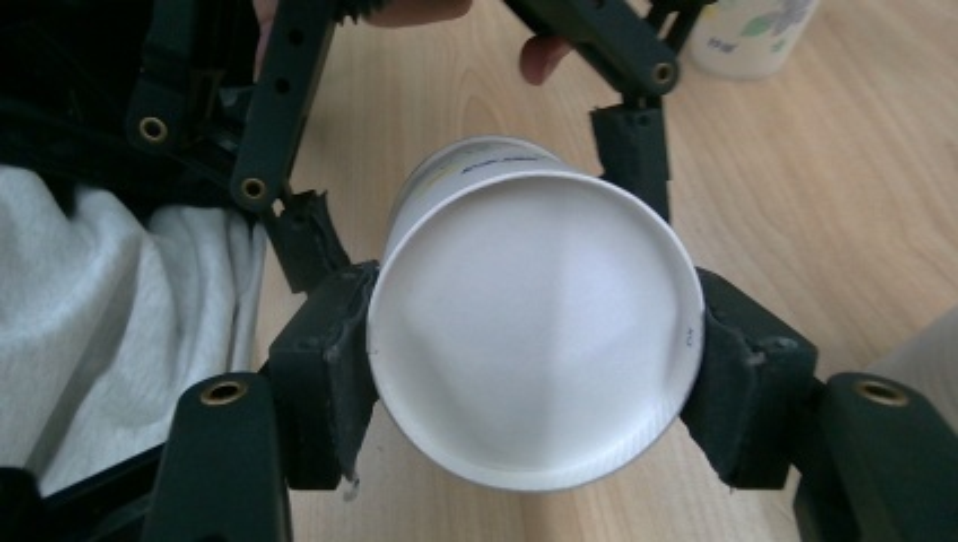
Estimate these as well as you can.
the white paper cup at pixel (536, 303) width (cm) = 5.4
